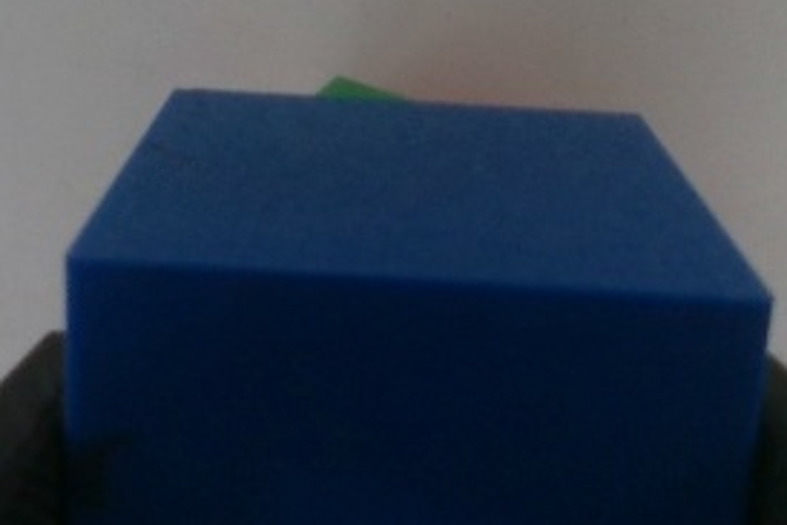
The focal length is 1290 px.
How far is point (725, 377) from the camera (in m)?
0.098
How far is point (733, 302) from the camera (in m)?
0.098
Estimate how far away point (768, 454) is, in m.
0.095
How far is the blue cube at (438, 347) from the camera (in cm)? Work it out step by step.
Real size ≈ 5.3 cm
Edge pixels: (67, 347), (765, 347)
Apparent size = 765 − 67 = 698 px
Distance from the camera = focal length × real size ÷ apparent size = 1290 × 5.3 ÷ 698 = 9.8 cm
